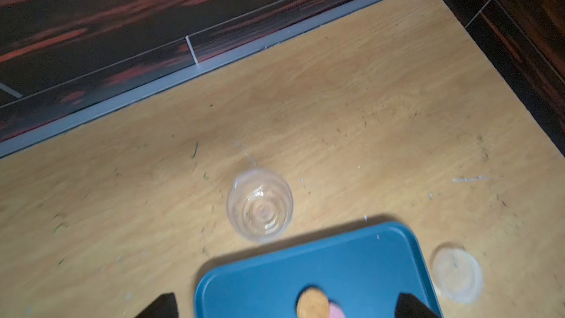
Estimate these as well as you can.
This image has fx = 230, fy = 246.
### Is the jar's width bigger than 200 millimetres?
no

